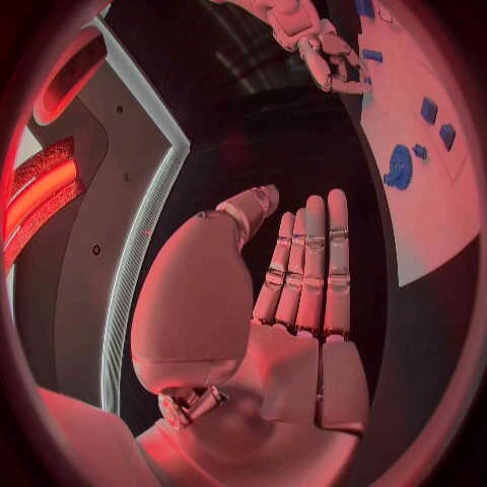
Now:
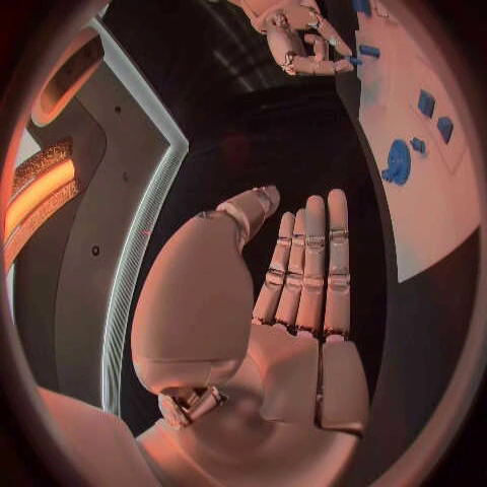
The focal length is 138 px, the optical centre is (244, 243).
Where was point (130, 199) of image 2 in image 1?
[131, 199]
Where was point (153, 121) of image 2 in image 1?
[155, 121]
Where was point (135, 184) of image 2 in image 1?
[136, 184]
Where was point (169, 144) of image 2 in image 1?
[171, 145]
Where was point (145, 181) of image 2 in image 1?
[146, 181]
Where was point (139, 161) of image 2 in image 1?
[140, 162]
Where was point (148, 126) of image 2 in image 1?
[149, 126]
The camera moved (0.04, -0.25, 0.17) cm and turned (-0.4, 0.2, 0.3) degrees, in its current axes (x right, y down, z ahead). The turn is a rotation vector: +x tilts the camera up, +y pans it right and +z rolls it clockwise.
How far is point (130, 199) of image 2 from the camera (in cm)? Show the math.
In image 1: (131, 199)
Lens distortion: too large to triangulate
Depth by eye ≈ 112.0 cm
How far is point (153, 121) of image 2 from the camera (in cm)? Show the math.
In image 1: (155, 121)
Lens distortion: too large to triangulate
Depth by eye ≈ 130.5 cm
